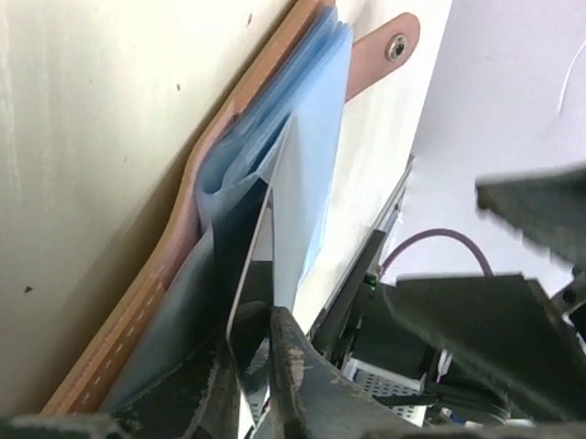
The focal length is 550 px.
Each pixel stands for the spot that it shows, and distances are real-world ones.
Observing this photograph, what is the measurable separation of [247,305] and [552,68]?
22.68 inches

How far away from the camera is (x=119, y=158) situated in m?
0.083

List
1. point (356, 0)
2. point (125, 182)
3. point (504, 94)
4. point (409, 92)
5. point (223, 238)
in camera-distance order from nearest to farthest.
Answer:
1. point (125, 182)
2. point (223, 238)
3. point (356, 0)
4. point (409, 92)
5. point (504, 94)

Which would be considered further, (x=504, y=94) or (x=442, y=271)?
(x=442, y=271)

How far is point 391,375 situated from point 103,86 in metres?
0.363

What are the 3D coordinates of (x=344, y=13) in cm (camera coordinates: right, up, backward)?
(1.6, 6.6, -18.1)

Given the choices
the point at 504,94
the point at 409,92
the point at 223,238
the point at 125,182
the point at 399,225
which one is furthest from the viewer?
the point at 399,225

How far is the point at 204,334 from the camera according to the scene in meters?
0.119

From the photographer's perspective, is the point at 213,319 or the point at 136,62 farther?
the point at 213,319

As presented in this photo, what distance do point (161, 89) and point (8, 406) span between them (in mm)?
54

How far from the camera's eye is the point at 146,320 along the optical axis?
9.7 centimetres

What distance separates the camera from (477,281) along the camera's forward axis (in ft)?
0.683

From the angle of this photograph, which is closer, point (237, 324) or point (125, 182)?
point (125, 182)

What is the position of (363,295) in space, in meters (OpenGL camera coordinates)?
(0.051, -0.056, -0.401)

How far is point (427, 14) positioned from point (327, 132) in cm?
26.2

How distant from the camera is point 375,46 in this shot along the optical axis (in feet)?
0.645

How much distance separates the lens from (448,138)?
657 millimetres

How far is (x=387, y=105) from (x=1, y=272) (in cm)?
30.0

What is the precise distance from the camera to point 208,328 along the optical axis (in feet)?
0.395

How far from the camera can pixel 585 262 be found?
152mm

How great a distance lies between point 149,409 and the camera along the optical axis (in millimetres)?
77

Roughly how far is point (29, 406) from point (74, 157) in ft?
0.126

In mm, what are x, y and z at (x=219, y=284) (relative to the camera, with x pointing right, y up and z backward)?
(-16, -14, -120)
